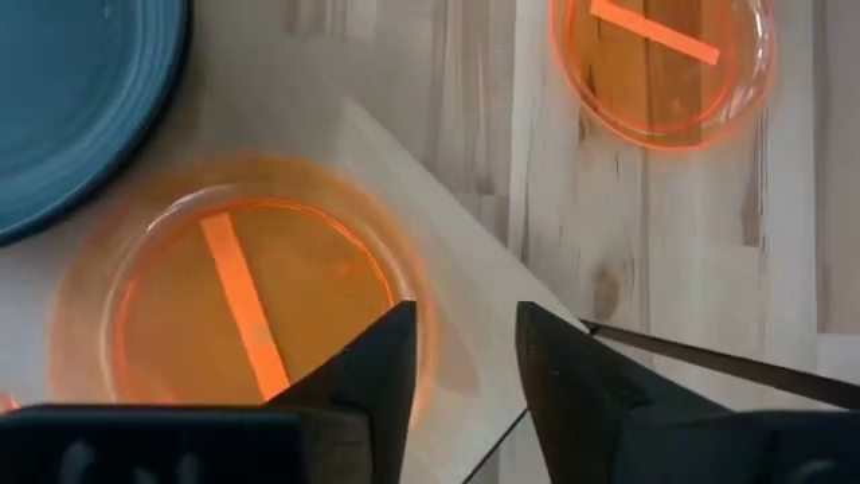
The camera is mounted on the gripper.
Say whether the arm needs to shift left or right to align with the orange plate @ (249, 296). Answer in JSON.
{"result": "left"}
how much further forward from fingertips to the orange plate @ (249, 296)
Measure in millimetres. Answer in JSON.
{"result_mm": 77}
